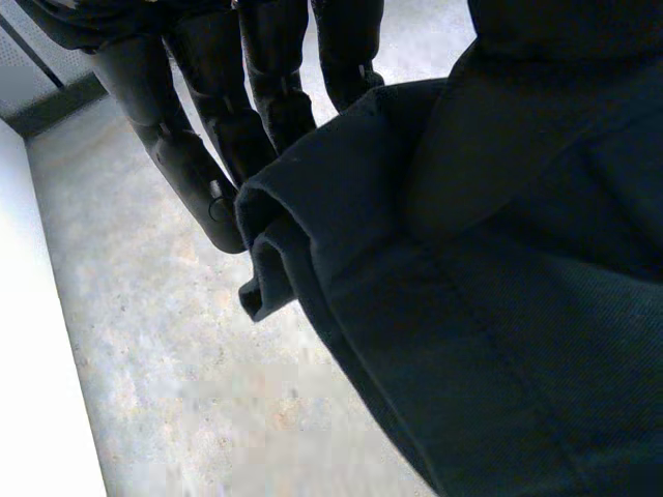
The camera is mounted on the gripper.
1. does the surface at (116, 216) sit further than 150 centimetres away from the lens
no
2. Give me the range from the camera to the surface at (174, 214).
76.6 centimetres
3. ok so the surface at (130, 374) and the surface at (383, 469), which one is further away from the camera in this shot
the surface at (130, 374)
4. The surface at (83, 151) further away than the surface at (167, 261)?
yes
5. Find the distance between the surface at (183, 351) and the camera.
63.3 centimetres
6. Could you work out the distance between the surface at (183, 351) and the surface at (167, 261)?
17.5 centimetres
